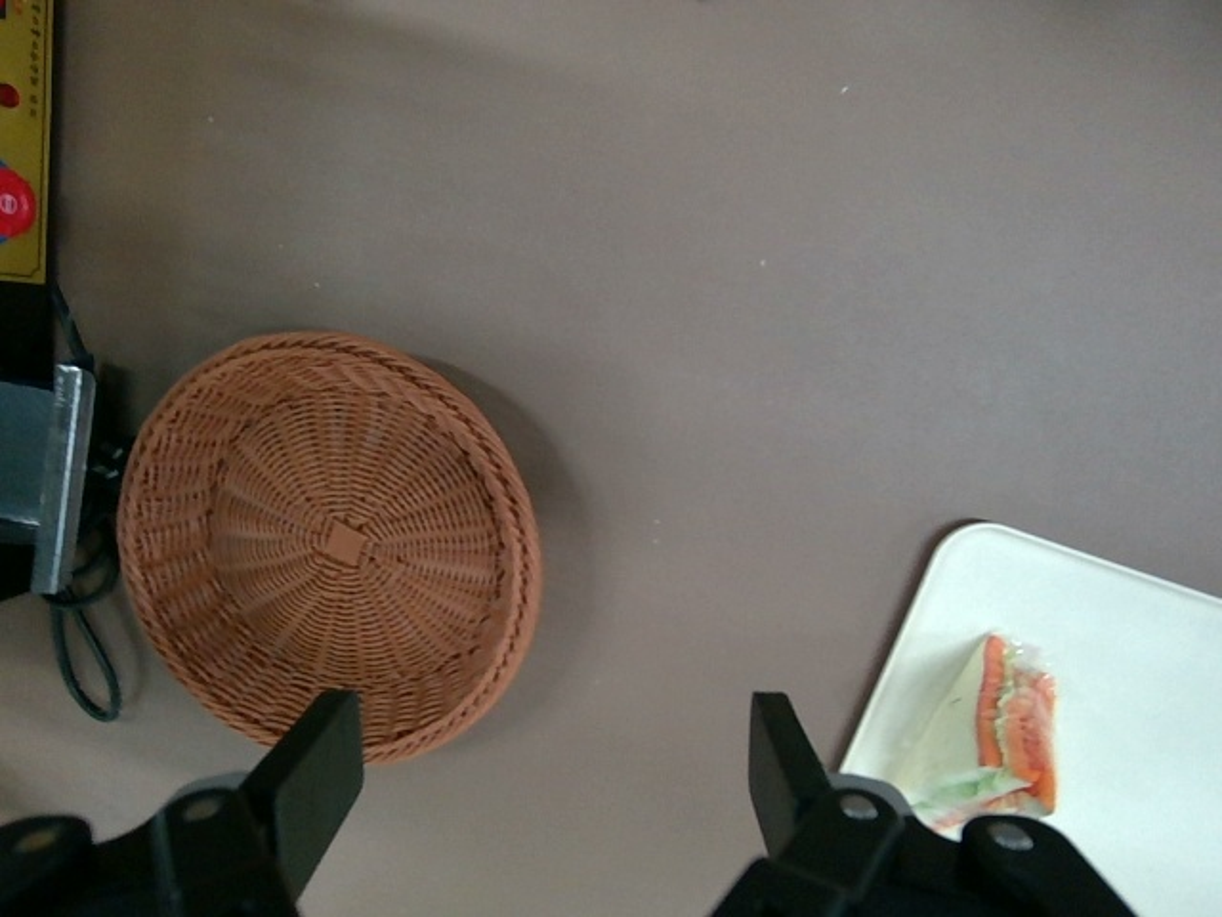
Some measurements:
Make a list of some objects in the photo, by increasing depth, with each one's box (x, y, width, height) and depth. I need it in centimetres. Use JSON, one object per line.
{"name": "wrapped sandwich", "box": [890, 634, 166, 199], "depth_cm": 42.3}
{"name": "white tray", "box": [840, 523, 382, 392], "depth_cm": 48.7}
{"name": "brown wicker basket", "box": [118, 332, 422, 430], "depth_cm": 51.8}

